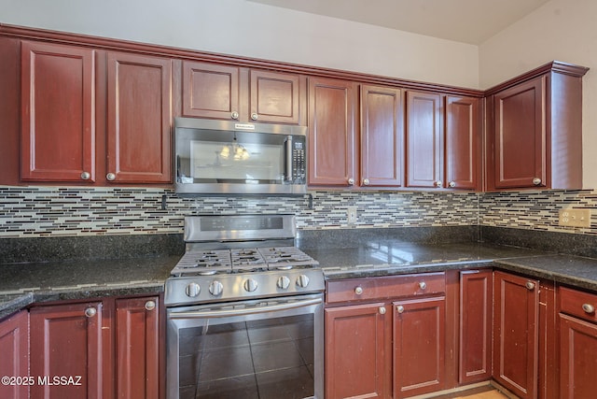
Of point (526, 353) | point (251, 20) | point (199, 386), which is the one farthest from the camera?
point (251, 20)

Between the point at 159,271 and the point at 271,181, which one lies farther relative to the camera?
the point at 271,181

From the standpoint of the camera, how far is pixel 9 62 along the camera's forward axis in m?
1.35

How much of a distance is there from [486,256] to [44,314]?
7.59 feet

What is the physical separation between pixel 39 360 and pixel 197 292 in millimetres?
647

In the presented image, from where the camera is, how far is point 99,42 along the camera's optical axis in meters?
1.44

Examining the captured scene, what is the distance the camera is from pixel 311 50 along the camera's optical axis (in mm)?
2107

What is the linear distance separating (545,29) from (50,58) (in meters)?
3.08

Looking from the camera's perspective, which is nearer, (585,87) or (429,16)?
(585,87)

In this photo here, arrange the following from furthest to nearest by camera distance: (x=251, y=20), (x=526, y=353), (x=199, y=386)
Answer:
(x=251, y=20), (x=526, y=353), (x=199, y=386)

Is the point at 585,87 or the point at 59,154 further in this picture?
the point at 585,87

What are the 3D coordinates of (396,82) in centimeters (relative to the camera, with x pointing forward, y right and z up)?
(190, 68, 80)

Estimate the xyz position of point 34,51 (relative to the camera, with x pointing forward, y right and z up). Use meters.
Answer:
(1.37, -1.30, 0.73)

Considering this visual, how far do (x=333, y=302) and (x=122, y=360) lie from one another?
0.99 metres

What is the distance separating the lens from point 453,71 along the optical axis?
244 centimetres

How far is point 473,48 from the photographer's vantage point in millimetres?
2484

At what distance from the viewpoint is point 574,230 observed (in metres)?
1.79

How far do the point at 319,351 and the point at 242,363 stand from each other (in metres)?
0.39

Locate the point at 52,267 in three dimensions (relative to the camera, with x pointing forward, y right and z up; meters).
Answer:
(1.49, -1.32, -0.36)

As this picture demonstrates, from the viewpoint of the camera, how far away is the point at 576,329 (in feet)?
4.23

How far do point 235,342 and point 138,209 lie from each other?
105 centimetres

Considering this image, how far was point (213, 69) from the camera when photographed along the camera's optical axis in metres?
1.61

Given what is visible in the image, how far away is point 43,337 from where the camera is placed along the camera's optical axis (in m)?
1.12
